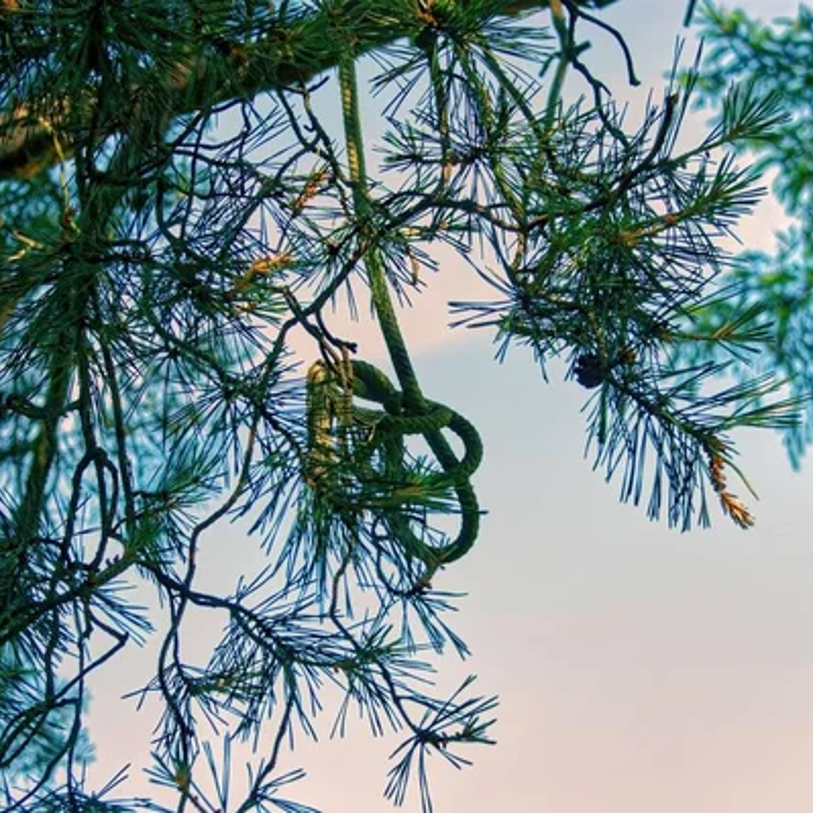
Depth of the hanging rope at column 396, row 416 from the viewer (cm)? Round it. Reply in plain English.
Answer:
Close to 209 centimetres.
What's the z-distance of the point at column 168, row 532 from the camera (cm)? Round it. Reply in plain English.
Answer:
Depth: 220 centimetres.
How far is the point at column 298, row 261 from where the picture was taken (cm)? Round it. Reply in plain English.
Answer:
218 centimetres or so.
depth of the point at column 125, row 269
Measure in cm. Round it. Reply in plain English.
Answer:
I'd estimate 216 centimetres.
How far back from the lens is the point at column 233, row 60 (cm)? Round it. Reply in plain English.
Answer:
It's roughly 208 centimetres from the lens.
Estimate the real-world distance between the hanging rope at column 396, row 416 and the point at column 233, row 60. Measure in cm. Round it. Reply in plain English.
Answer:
I'd say 36 centimetres.
